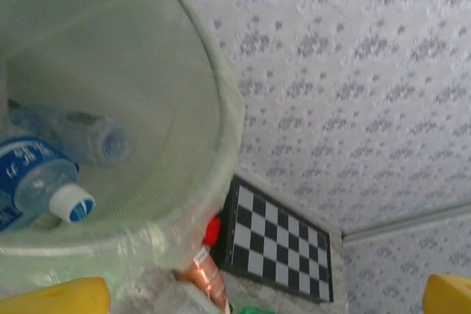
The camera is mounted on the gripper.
Input: State whether the white-labelled bottle seen at (93,139) appears left or right of the gripper. Format: JSON
Output: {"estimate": "left"}
Input: Please find the distance between the blue-capped bottle seen at (38,175) and the gripper's fingertips. Measure in inches. Format: JSON
Output: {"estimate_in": 10.4}
Input: I need the approach-axis distance from the fingertips to the white-labelled bottle seen at (93,139). Measure in inches. Format: JSON
Output: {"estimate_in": 8.3}
